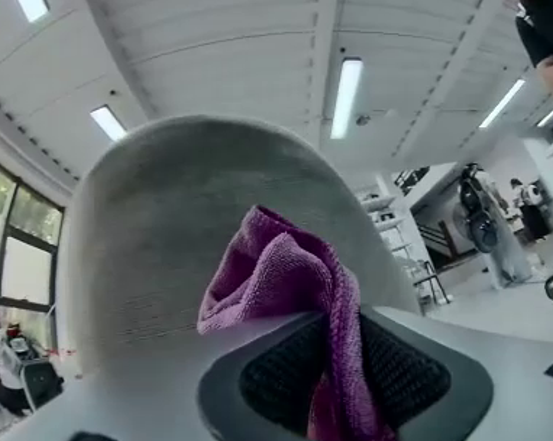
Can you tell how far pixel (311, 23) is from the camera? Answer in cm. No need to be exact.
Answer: Approximately 162 centimeters
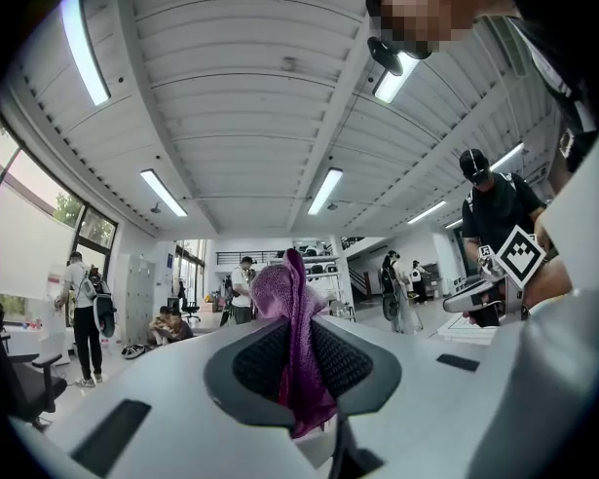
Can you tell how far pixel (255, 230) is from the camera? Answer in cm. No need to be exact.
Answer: Approximately 396 centimeters
